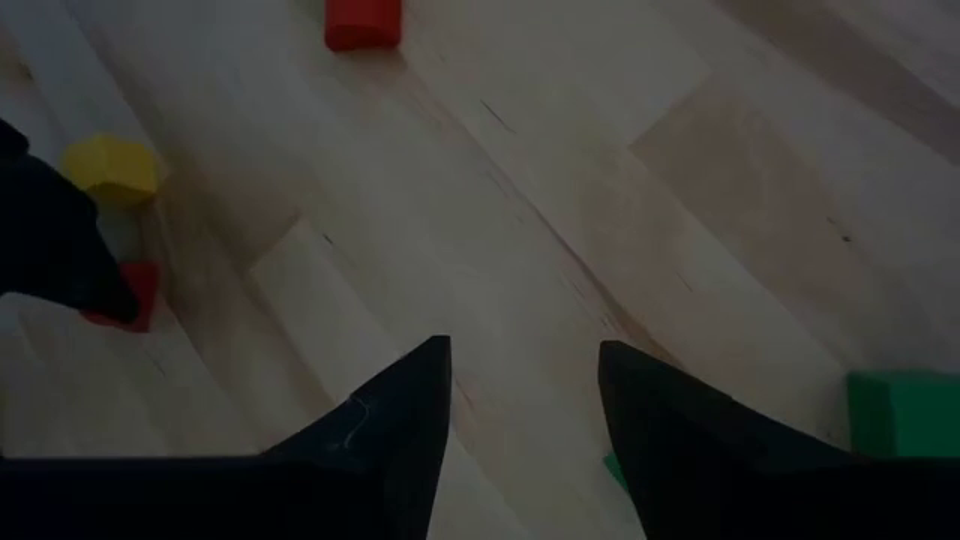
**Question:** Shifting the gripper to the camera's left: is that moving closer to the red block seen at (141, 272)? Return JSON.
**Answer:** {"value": "yes"}

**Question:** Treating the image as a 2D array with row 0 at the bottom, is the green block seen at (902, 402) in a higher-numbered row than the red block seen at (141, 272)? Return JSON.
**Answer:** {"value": "no"}

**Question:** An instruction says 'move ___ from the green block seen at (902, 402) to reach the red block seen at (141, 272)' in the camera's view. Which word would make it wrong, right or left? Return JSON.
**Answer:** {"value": "right"}

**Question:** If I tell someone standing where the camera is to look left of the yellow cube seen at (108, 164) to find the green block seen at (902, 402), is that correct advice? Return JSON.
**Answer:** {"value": "no"}

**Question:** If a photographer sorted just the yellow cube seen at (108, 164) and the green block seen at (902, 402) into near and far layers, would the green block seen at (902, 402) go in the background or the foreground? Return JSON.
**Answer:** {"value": "the foreground"}

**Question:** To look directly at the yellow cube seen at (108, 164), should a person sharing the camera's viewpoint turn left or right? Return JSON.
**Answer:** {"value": "left"}

